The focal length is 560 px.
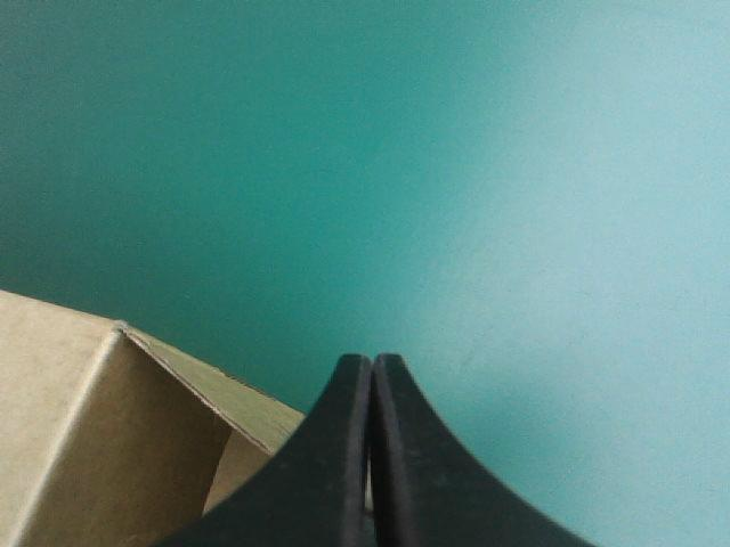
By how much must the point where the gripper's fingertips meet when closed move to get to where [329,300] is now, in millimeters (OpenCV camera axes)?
(-22, -1, 207)

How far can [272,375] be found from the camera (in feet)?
1.07

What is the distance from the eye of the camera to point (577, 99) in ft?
1.05

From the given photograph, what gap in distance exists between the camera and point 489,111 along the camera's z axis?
1.095ft

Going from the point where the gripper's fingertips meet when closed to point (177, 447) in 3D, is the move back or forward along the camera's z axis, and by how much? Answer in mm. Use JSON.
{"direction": "forward", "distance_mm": 82}

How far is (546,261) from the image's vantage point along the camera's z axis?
30.2cm

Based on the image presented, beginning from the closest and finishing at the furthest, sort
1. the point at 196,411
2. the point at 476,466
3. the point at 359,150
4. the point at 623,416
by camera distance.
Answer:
the point at 476,466, the point at 196,411, the point at 623,416, the point at 359,150

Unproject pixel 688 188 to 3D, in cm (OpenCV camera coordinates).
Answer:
(16.6, -3.0, 29.2)

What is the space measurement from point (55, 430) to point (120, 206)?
0.878ft

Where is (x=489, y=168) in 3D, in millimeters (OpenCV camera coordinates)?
(72, -45, 324)

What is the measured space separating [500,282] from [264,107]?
0.629 ft

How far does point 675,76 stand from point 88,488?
1.084 feet

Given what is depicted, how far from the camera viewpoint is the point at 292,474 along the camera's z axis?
7.5 cm

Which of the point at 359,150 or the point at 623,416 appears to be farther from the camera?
the point at 359,150

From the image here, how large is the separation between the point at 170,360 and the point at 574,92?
26.8 centimetres

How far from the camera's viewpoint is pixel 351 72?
0.36 metres

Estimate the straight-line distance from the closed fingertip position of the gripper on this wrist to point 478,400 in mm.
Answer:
187

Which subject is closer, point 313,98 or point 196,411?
point 196,411

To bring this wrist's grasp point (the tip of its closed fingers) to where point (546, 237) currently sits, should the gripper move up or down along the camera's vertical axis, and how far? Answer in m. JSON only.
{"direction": "up", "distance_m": 0.037}

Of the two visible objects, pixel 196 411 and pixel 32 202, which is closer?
pixel 196 411

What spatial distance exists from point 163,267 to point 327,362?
0.13m

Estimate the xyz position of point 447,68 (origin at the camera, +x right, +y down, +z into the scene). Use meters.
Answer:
(0.051, -0.110, 0.347)

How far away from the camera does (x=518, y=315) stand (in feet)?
0.98

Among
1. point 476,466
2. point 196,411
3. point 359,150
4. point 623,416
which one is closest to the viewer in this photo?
point 476,466

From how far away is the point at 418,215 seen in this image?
328mm

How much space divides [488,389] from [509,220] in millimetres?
92

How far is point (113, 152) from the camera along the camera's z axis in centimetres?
39.7
